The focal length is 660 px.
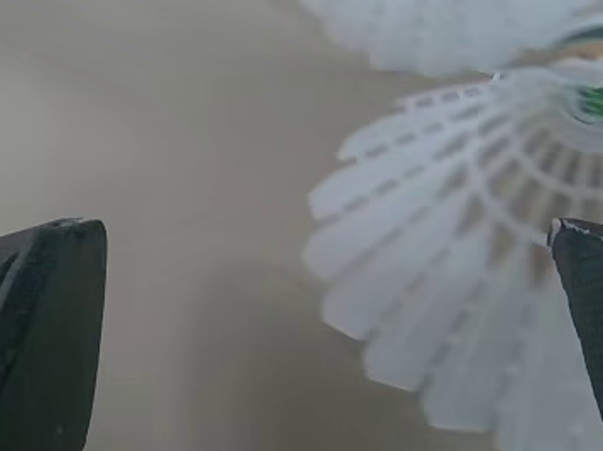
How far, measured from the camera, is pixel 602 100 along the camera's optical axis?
0.358ft

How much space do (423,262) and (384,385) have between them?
2.0 centimetres

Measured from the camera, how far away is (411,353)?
97mm

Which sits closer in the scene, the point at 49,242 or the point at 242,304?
the point at 49,242

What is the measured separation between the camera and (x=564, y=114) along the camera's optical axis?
0.11m

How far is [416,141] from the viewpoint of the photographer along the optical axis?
129mm

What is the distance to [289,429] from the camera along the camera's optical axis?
0.323ft

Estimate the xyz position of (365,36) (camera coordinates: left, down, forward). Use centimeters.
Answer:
(-1.5, -4.6, 15.9)

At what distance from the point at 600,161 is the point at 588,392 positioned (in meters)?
0.04

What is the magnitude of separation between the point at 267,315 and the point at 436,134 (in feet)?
0.16

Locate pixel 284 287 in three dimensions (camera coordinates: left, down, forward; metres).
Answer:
(0.003, 0.011, 0.115)

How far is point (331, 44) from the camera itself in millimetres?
163

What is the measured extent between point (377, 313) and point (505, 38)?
0.248 feet

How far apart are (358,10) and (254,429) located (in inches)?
4.13

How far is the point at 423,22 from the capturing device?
0.497 ft

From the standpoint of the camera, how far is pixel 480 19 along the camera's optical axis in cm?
14.9

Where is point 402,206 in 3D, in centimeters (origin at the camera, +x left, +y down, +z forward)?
(-1.8, -0.3, 11.7)

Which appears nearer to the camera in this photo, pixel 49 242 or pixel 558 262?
pixel 49 242

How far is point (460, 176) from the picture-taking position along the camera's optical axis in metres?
0.12

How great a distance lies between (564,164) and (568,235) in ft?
0.04
